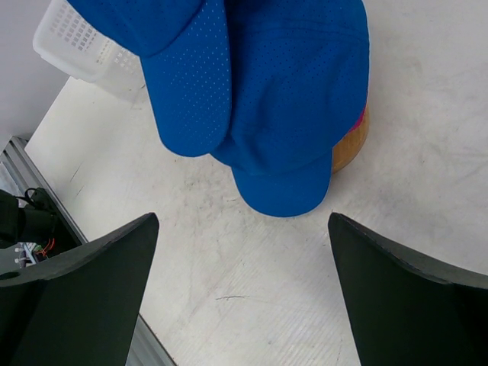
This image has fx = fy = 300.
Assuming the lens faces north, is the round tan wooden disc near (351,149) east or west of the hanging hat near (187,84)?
east
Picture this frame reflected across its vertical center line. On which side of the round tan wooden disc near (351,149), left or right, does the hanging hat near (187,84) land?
right
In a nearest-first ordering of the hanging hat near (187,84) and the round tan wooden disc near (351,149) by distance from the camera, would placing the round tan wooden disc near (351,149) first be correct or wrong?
wrong
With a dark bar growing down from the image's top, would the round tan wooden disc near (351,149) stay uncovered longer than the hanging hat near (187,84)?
yes
